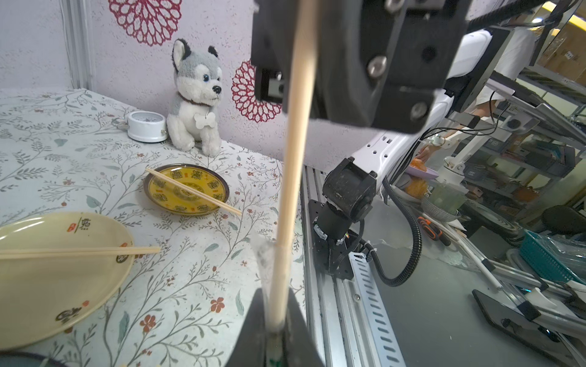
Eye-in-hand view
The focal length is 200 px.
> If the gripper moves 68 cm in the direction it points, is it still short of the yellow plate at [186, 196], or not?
Nope
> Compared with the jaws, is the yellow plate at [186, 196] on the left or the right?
Left
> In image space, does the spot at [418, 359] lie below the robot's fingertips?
Yep
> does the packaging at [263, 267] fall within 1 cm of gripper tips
Nope
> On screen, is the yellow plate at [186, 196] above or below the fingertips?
Above
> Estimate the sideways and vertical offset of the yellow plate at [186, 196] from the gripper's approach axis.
Left: 17.9 cm, down: 11.6 cm
